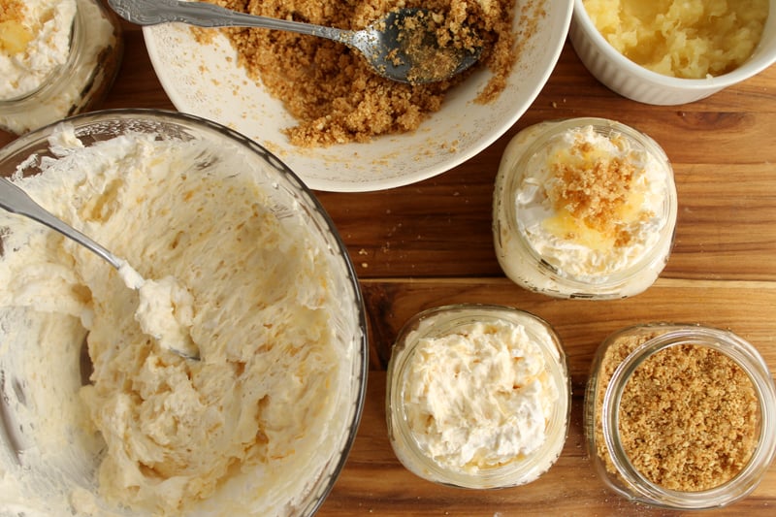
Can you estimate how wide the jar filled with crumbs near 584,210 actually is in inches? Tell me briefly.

The width across the jar filled with crumbs near 584,210 works out to 3.3 inches.

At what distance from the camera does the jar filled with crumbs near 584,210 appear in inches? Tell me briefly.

The camera is separated from the jar filled with crumbs near 584,210 by 18.0 inches.

